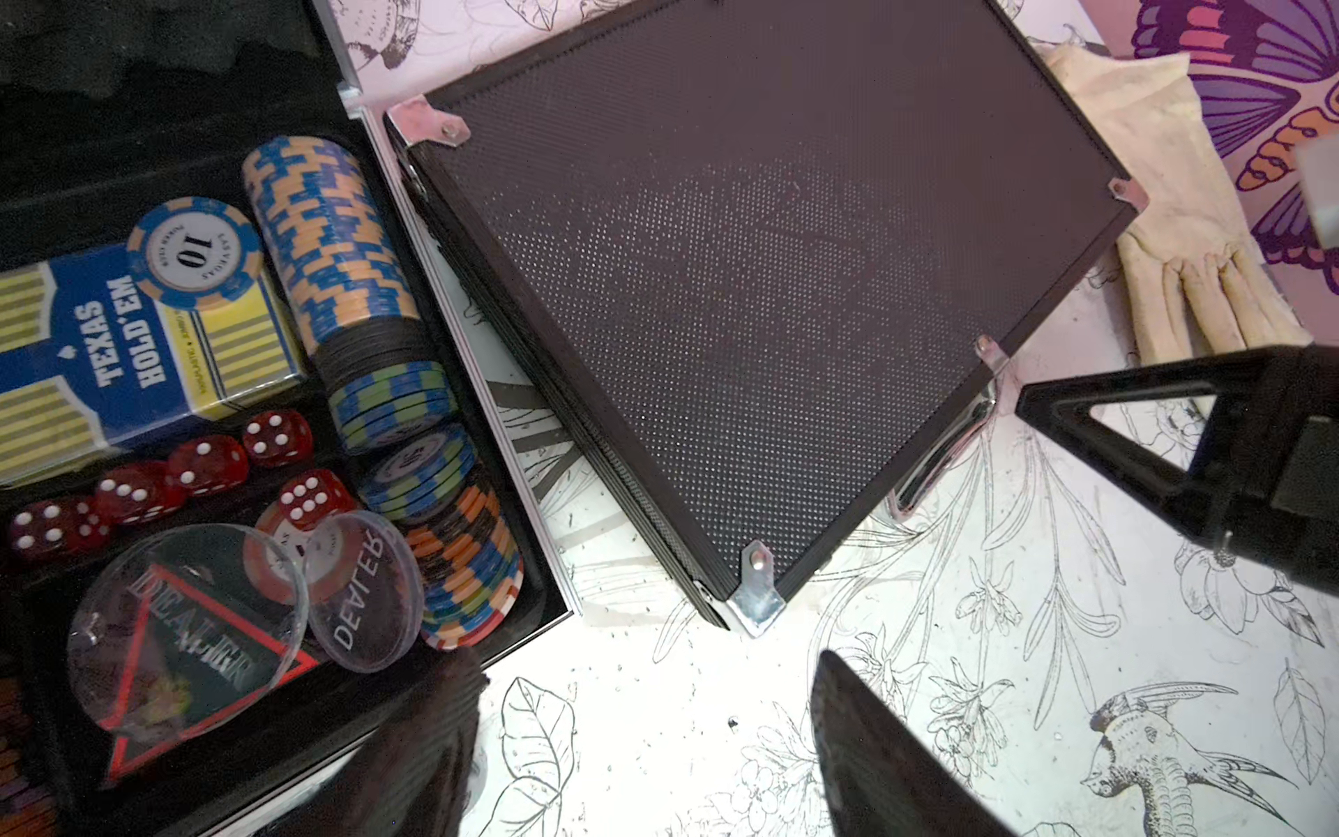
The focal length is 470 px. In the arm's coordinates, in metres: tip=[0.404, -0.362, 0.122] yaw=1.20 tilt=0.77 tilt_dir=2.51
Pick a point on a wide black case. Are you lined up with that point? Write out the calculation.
Wide black case: pixel (746, 204)
Where the gripper would land if lowered vertically: (586, 611)
Error right in the image ≈ 0.049 m
Error up in the image ≈ 0.141 m
Image right, in the arm's axes = (cos(yaw), sin(yaw)) = (cos(1.20), sin(1.20)) = (0.362, 0.932)
Image up, in the arm's axes = (-sin(yaw), cos(yaw)) = (-0.932, 0.362)
Move = error right × image right + error up × image up = 0.049 × (0.362, 0.932) + 0.141 × (-0.932, 0.362) = (-0.114, 0.097) m
Goal = tip + move = (0.404, -0.362) + (-0.114, 0.097) = (0.290, -0.265) m
Distance to move = √((-0.114)² + 0.097²) = 0.150 m
Lined up (within 0.02 m)? 0.150 ≥ 0.02, so no
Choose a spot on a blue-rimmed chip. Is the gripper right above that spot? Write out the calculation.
Blue-rimmed chip: pixel (192, 245)
Where the gripper would land if lowered vertically: (586, 611)
Error right in the image ≈ -0.144 m
Error up in the image ≈ 0.118 m
Image right, in the arm's axes = (cos(yaw), sin(yaw)) = (cos(1.20), sin(1.20)) = (0.362, 0.932)
Image up, in the arm's axes = (-sin(yaw), cos(yaw)) = (-0.932, 0.362)
Move = error right × image right + error up × image up = -0.144 × (0.362, 0.932) + 0.118 × (-0.932, 0.362) = (-0.162, -0.091) m
Goal = tip + move = (0.404, -0.362) + (-0.162, -0.091) = (0.242, -0.453) m
Distance to move = √((-0.162)² + (-0.091)²) = 0.186 m
Lined up (within 0.02 m)? 0.186 ≥ 0.02, so no
